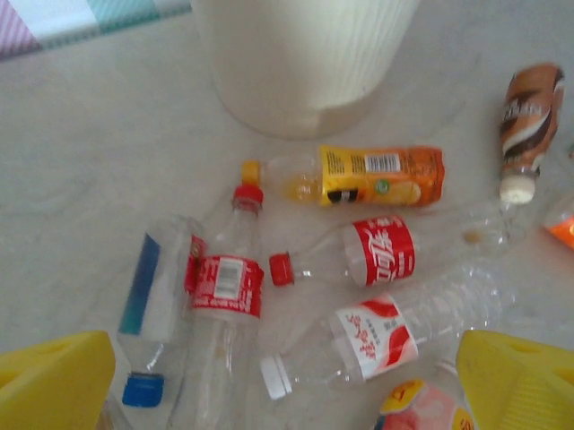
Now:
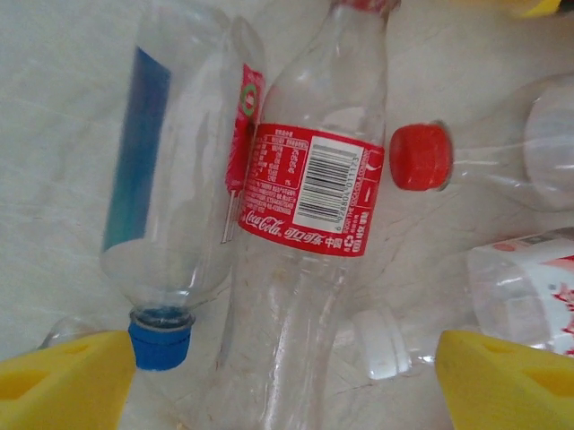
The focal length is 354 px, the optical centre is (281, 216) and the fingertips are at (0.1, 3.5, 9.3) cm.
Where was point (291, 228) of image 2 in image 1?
[212, 299]
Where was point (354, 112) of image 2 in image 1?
[240, 248]
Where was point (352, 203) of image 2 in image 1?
[241, 285]
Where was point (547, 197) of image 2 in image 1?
[350, 280]
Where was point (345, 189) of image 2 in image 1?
[236, 278]
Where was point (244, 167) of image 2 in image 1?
[194, 281]
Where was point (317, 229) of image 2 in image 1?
[225, 298]
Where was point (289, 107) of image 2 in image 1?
[212, 249]
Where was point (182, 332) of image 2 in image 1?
[158, 381]
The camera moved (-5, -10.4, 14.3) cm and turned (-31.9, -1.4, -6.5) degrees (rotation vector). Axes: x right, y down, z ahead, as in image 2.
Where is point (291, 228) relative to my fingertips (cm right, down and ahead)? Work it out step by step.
In image 1: (212, 299)
Lens distortion: small
With the camera's turn undone = (212, 299) rotated by (31.9, 1.4, 6.5) degrees = (221, 88)
Shift in y = 88 - 228 = -140 px
Pixels from centre = 88 - 216 = -128 px
Depth = (focal length * move down - pixels from centre * move ahead) / shift = (354 * (-10.4) - (-128) * 14.3) / (-140) = (-3681.6 - (-1830.4)) / (-140) = -1851.2 / (-140) = 13.2 cm
Right of the camera = (x - centre x) * depth / focal length = (291 - 281) * 13.2 / 354 = 0.4 cm
Down from the camera = (y - centre y) * depth / focal length = (228 - 216) * 13.2 / 354 = 0.4 cm
Offset = (right, down, depth) - fingertips = (0.4, 0.4, 13.2) - (0.1, 3.5, 9.3) = (0.3, -3.1, 3.9) cm
Is that point where the fingertips would close? no
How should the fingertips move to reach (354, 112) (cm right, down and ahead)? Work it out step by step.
In image 1: (240, 248)
Lens distortion: small
With the camera's turn undone = (240, 248) rotated by (31.9, 1.4, 6.5) degrees = (253, 33)
Shift in x = 253 - 354 = -101 px
Pixels from centre = 253 - 281 = -28 px
Depth = (focal length * move right - pixels from centre * move ahead) / shift = (354 * (-5) - (-28) * 14.3) / (-101) = (-1770 - (-400.4)) / (-101) = -1369.6 / (-101) = 13.6 cm
Right of the camera = (x - centre x) * depth / focal length = (354 - 281) * 13.6 / 354 = 2.8 cm
Down from the camera = (y - centre y) * depth / focal length = (112 - 216) * 13.6 / 354 = -4.0 cm
Offset = (right, down, depth) - fingertips = (2.8, -4.0, 13.6) - (0.1, 3.5, 9.3) = (2.7, -7.5, 4.3) cm
Is that point where the fingertips would close? no
